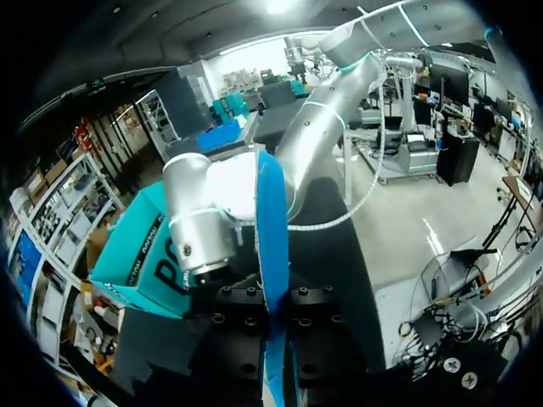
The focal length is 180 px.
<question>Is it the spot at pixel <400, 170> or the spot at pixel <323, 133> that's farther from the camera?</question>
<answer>spot at pixel <400, 170></answer>
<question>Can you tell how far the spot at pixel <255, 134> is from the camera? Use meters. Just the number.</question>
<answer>1.119</answer>
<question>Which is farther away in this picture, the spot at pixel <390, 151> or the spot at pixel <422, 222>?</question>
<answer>spot at pixel <390, 151></answer>
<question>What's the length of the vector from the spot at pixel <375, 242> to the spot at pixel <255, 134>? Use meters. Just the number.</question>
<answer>1.102</answer>
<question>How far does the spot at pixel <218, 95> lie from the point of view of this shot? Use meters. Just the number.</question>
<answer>3.336</answer>
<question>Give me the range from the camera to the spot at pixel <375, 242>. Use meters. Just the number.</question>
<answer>1.102</answer>
